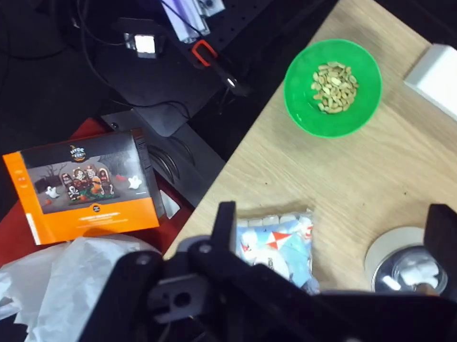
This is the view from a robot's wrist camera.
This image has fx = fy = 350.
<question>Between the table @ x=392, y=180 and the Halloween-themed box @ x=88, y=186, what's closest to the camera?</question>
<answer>The table</answer>
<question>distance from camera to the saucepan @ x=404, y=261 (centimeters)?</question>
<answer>64.5 centimeters</answer>
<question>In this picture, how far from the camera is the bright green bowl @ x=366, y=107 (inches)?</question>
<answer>23.1 inches</answer>
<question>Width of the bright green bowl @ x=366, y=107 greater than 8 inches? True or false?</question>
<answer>False</answer>
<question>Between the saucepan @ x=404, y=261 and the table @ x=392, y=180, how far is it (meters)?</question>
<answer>0.152 meters</answer>
